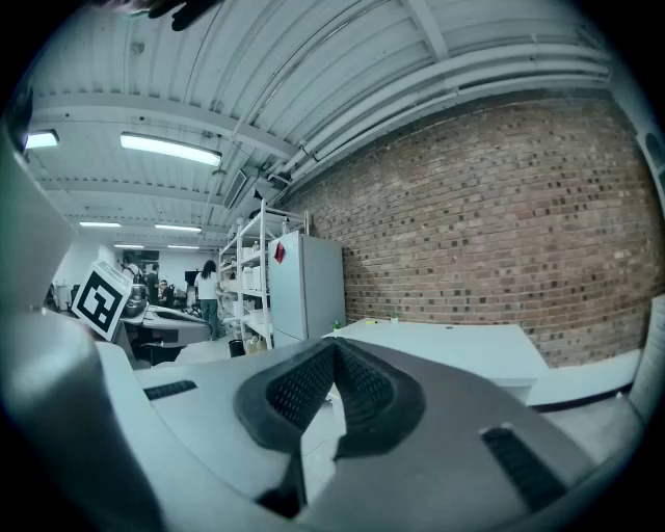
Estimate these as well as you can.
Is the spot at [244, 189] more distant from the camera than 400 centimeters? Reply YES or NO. NO
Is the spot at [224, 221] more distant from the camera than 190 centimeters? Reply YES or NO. YES
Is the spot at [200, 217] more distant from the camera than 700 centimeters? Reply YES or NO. NO
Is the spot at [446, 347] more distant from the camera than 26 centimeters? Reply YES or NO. YES
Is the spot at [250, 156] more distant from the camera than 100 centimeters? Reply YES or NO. YES
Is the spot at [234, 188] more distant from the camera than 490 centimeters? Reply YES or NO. NO
